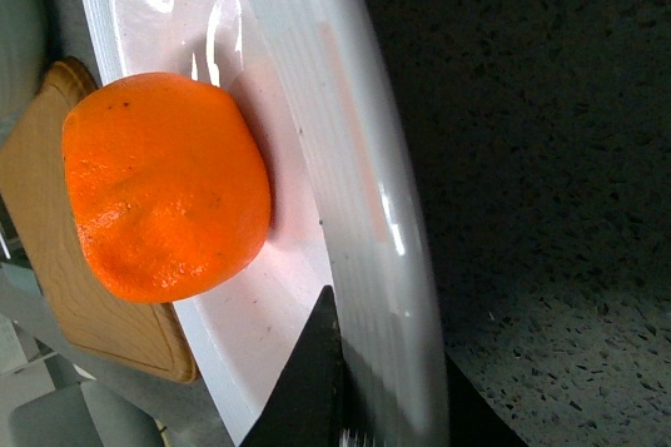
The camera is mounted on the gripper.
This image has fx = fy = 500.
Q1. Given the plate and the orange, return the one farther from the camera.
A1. It would be the orange.

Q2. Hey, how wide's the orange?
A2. roughly 5.9 cm

